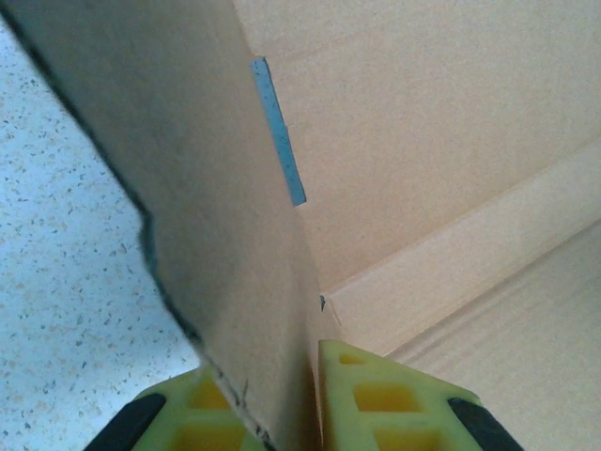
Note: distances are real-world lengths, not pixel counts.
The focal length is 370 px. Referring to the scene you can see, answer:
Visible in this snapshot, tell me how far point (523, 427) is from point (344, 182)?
0.16 m

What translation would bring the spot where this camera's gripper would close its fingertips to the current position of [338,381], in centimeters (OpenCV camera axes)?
(0.6, -0.5, -2.5)

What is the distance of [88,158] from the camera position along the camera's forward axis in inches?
8.79

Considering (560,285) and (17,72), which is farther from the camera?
(17,72)

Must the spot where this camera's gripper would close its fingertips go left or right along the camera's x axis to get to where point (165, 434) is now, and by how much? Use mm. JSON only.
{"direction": "left", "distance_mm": 21}

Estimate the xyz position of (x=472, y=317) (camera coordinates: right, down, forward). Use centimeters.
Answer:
(9.9, 5.3, 20.8)

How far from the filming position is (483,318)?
0.683ft

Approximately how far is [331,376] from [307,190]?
4.22 inches

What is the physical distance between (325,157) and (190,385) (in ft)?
0.40

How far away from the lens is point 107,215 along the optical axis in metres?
0.21

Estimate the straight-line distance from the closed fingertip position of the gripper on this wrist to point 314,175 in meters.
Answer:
0.09

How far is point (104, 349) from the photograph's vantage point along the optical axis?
0.18 meters

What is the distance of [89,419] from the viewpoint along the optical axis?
0.570 ft

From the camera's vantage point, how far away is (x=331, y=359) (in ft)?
0.25

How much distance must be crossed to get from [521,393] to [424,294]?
0.07 meters

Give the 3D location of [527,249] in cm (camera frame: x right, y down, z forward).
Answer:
(14.1, 1.5, 22.5)

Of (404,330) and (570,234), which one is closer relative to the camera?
(404,330)

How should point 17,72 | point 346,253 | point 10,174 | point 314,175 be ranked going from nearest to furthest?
point 314,175 < point 346,253 < point 10,174 < point 17,72

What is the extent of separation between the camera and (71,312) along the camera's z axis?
0.19 metres

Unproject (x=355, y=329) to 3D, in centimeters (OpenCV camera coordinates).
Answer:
(3.0, 5.6, 19.7)

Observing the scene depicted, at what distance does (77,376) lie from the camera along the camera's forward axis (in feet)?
0.59

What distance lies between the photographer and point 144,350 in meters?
0.19

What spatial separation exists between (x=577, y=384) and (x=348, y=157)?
178 millimetres

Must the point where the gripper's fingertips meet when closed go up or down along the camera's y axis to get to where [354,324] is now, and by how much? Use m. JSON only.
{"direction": "down", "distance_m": 0.019}

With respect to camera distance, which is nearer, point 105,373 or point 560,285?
point 105,373

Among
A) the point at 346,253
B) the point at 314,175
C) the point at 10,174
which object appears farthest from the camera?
the point at 10,174

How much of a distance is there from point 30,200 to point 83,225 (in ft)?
0.12
